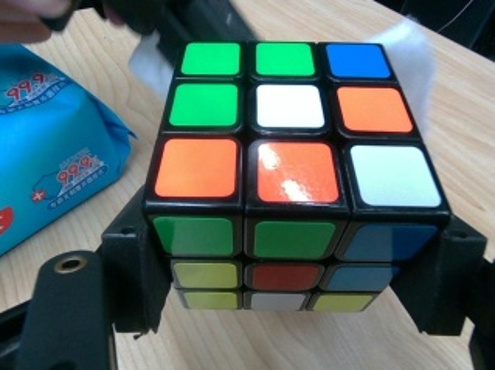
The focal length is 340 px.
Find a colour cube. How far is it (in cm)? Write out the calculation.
Location: (295, 205)
Endpoints: (148, 176), (436, 176)
Size in pixels = 436 - 148 = 288 px
Physical size ≈ 5.0 cm
Distance from the camera = focal length · physical size / size in pixels = 340 · 5.0 / 288 = 5.9 cm
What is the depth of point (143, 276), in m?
0.060
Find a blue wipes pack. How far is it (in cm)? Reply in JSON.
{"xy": [20, 143], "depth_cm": 15.7}
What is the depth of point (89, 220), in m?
0.199
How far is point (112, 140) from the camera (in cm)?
20.5
